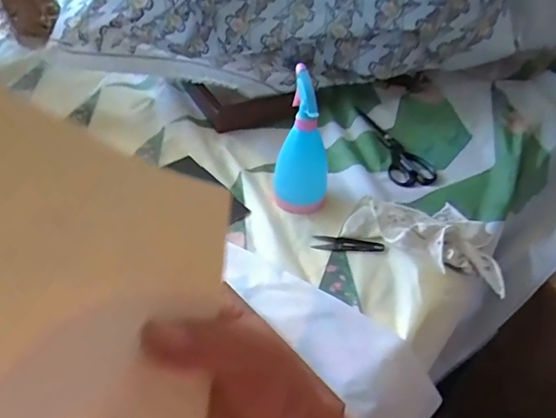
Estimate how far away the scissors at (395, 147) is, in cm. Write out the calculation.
Opposite edges: (355, 109), (436, 173)
True size across the line of sight: about 18.9 cm
Size in pixels = sqrt((436 - 355)^2 + (173 - 109)^2) = 103 px
Focal length: about 480 px
Depth = focal length * true size / size in pixels = 480 * 18.9 / 103 = 88.1 cm
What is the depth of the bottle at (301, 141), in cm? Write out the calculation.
Opposite edges: (303, 63), (295, 213)
True size across the line of sight: about 21.9 cm
Size in pixels = sqrt((303 - 295)^2 + (213 - 63)^2) = 150 px
Depth = focal length * true size / size in pixels = 480 * 21.9 / 150 = 70.1 cm
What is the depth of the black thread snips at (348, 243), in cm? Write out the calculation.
Opposite edges: (311, 245), (383, 250)
True size across the line of sight: about 10.4 cm
Size in pixels = sqrt((383 - 311)^2 + (250 - 245)^2) = 72 px
Depth = focal length * true size / size in pixels = 480 * 10.4 / 72 = 69.3 cm
